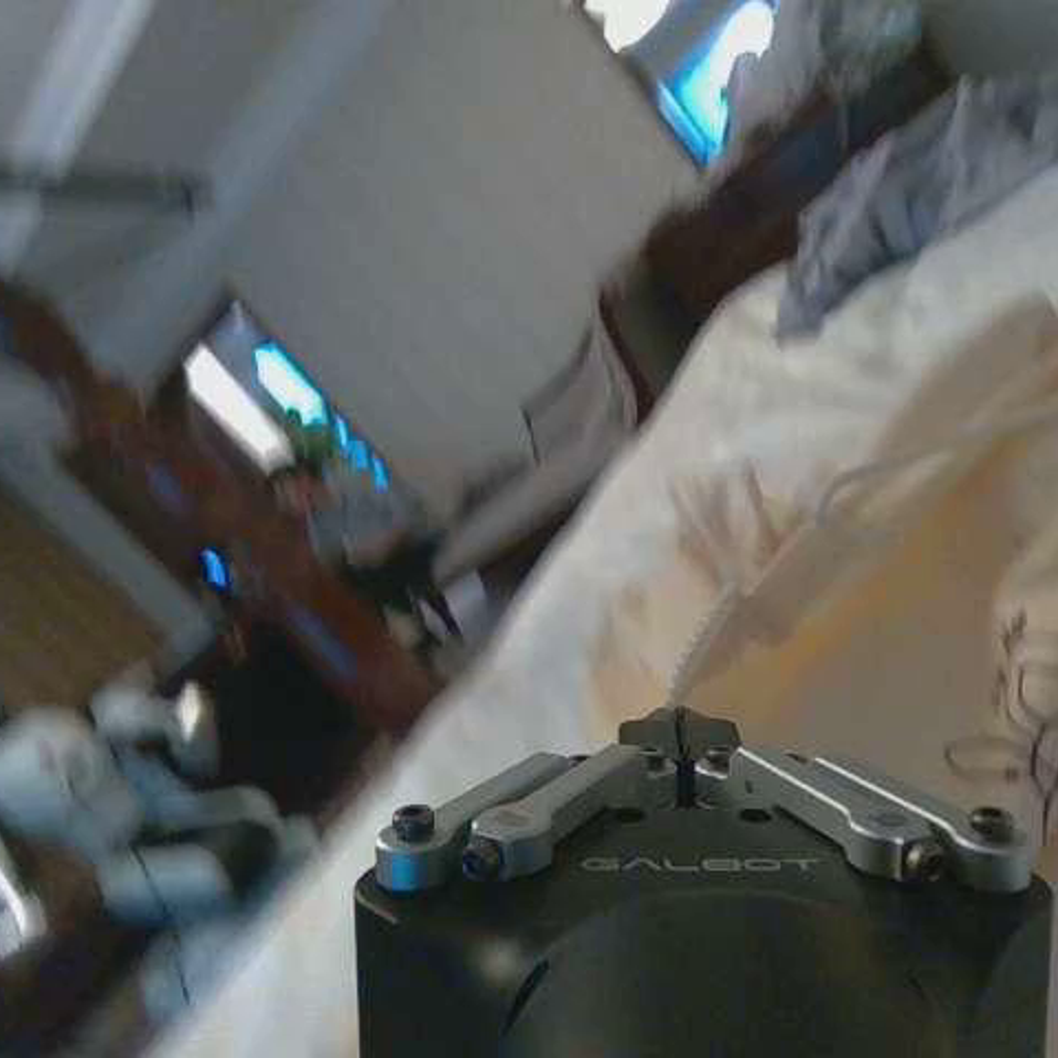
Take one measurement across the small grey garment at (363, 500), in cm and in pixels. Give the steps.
True span ~ 37.9 cm
Opposite edges: (354, 470), (377, 548)
Apparent span = sqrt((377 - 354)**2 + (548 - 470)**2) = 81 px
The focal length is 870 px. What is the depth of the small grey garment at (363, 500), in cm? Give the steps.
Distance = focal length * true span / apparent span = 870 * 37.9 / 81 = 407.1 cm
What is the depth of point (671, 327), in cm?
351.2
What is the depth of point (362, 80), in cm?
371.6
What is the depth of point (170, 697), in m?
2.607
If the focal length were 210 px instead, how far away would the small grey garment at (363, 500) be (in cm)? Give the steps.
Distance = focal length * true span / apparent span = 210 * 37.9 / 81 = 98.3 cm
